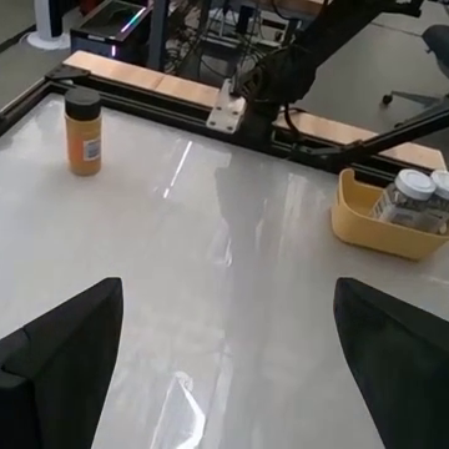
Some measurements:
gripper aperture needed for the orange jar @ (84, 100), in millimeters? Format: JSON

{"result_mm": 43}

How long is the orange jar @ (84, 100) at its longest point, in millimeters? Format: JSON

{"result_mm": 117}

